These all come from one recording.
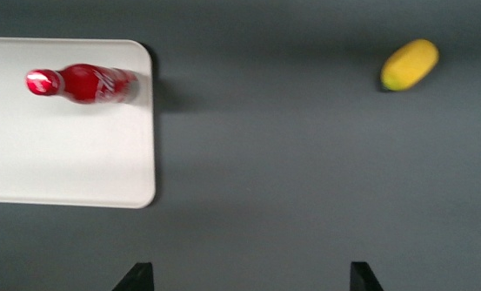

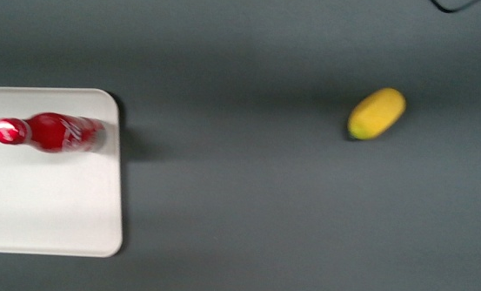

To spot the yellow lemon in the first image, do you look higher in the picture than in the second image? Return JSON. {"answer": "yes"}
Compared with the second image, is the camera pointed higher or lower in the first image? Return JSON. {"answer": "lower"}
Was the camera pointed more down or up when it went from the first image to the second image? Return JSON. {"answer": "up"}
